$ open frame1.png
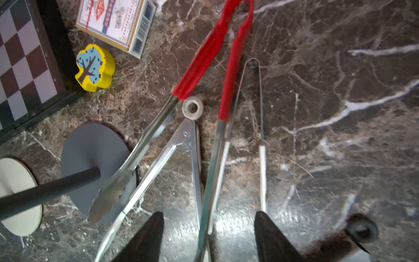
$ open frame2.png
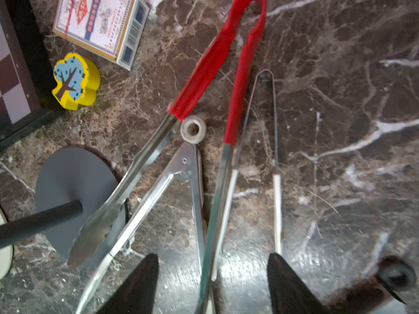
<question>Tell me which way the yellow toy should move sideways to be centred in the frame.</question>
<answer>right</answer>
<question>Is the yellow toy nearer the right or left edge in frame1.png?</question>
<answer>left</answer>
